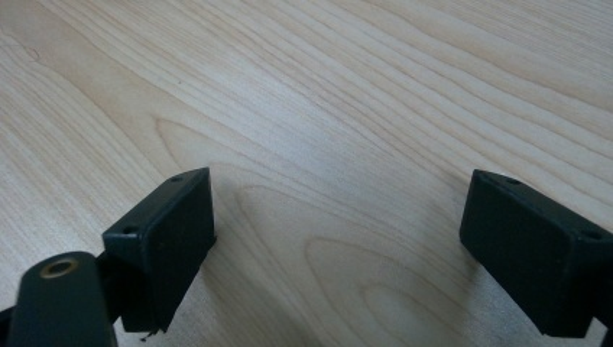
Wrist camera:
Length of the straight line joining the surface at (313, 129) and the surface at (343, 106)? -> around 1.7 cm
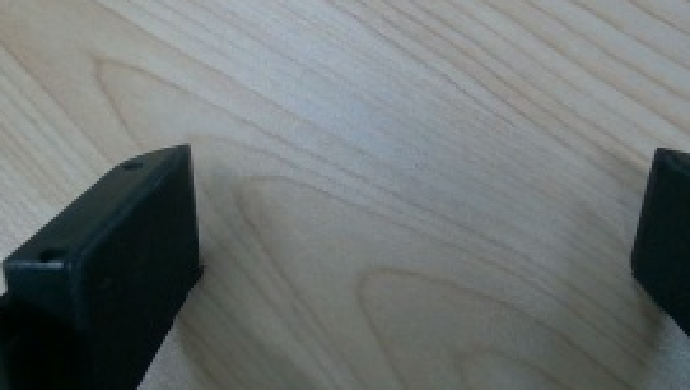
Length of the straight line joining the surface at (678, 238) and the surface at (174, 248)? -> around 7.3 cm
